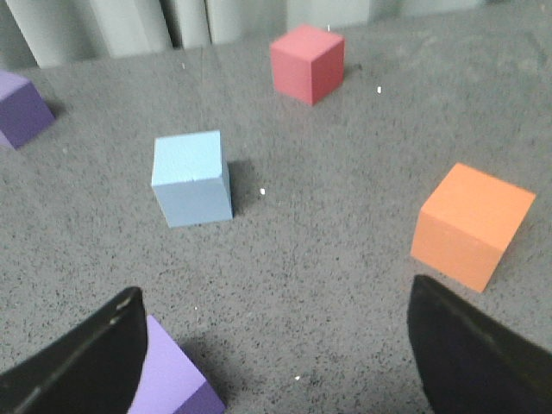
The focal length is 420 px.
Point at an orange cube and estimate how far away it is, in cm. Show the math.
Pixel: (470, 219)
Edge pixels: (440, 271), (492, 177)
Size in the image = √((492 − 440)² + (271 − 177)²) = 107 px
Physical size ≈ 8.2 cm
Distance = focal length × physical size ÷ size in the image = 420 × 8.2 ÷ 107 = 32.2 cm
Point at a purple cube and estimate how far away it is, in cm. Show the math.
Pixel: (26, 116)
Edge pixels: (27, 78), (27, 141)
Size in the image = 141 − 78 = 63 px
Physical size ≈ 7.1 cm
Distance = focal length × physical size ÷ size in the image = 420 × 7.1 ÷ 63 = 47.3 cm
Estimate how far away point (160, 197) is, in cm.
36.5
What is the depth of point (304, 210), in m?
0.398
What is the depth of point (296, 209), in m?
0.400
